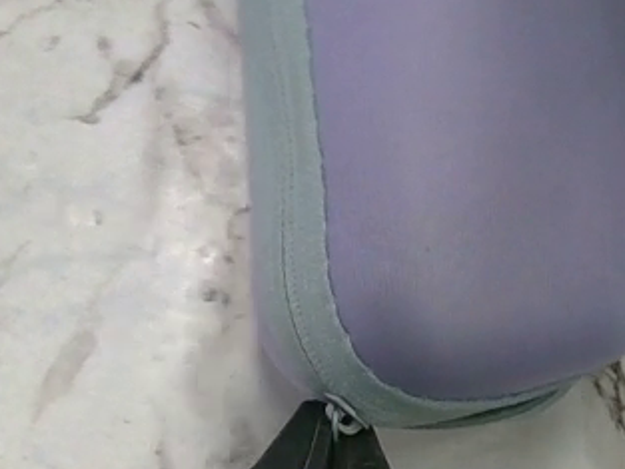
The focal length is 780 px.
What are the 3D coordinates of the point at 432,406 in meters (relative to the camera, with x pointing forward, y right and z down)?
(0.116, 0.018, 0.026)

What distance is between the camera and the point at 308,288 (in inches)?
4.57

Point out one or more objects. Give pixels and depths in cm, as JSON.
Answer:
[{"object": "lavender case", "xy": [468, 128], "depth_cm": 11.8}]

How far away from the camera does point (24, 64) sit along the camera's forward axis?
0.582ft

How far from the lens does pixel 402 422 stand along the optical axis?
12.4 cm

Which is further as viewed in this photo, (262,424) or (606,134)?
(262,424)

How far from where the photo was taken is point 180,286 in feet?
0.539

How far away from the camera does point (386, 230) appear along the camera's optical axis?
115 millimetres

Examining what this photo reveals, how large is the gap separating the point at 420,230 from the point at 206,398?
0.066m

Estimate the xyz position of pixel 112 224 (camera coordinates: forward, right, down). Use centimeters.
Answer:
(16.7, -4.1, -0.2)

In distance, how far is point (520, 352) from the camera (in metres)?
0.113

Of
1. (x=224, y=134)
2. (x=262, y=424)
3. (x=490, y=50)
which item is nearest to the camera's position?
(x=490, y=50)

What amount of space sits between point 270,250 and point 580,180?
49mm

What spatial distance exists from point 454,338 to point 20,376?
9.1cm

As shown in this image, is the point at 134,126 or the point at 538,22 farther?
the point at 134,126

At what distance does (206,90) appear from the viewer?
0.180 m

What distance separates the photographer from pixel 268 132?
0.133 metres

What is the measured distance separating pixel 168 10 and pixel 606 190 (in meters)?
0.109
